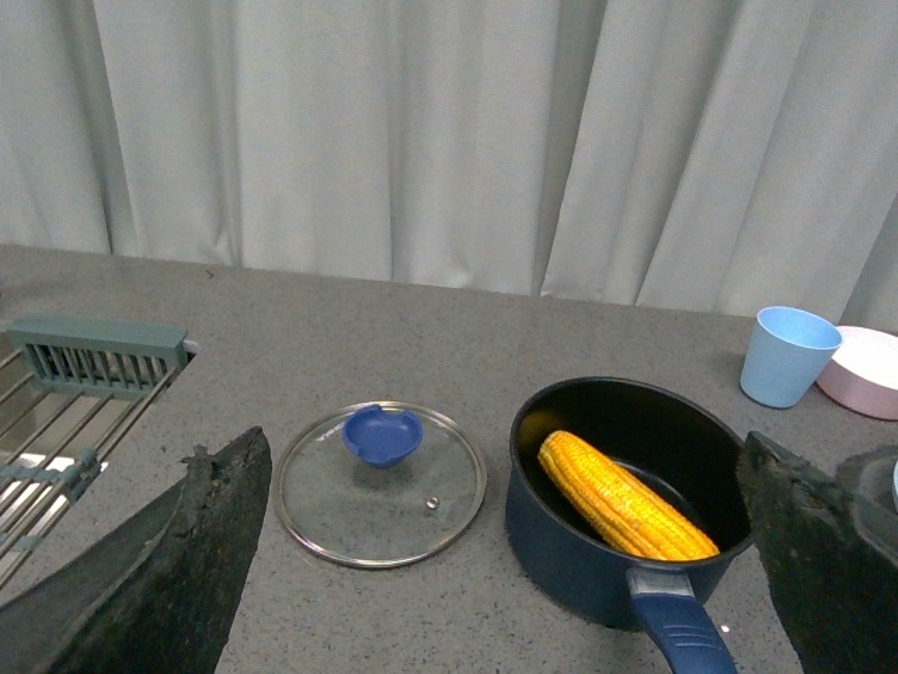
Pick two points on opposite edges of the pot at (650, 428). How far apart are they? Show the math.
Real size ~ 17.8 cm
Edges: (620, 628), (637, 381)
Size in pixels = sqrt((637 - 620)**2 + (628 - 381)**2) = 248 px
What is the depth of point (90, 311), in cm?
65.2
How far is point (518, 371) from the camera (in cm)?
59.7
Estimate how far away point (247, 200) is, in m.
0.701
